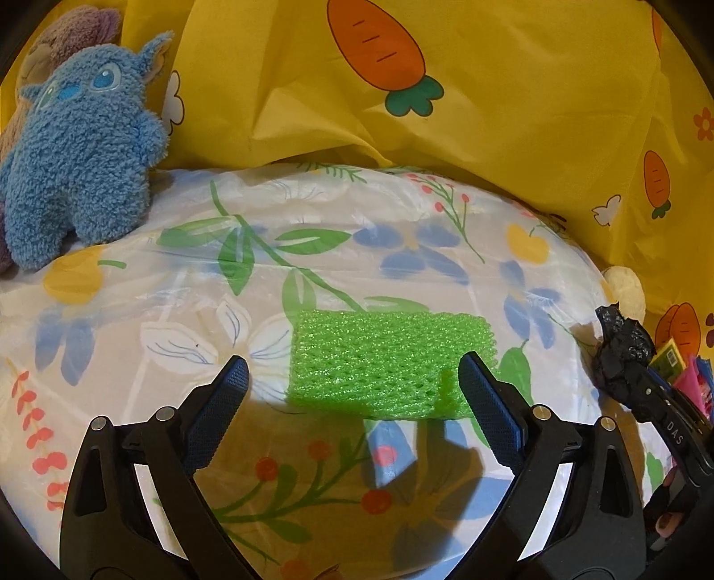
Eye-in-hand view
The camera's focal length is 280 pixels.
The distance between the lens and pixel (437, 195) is 27 cm.
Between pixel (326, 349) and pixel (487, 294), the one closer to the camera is pixel (326, 349).
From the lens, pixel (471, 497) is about 10 cm away.
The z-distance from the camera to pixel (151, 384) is 11 cm.
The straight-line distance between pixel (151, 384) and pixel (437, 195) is 30 cm.
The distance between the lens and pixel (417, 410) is 12 cm.
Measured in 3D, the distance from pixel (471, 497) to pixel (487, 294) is 16 cm.
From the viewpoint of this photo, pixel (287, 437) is 11 cm away.
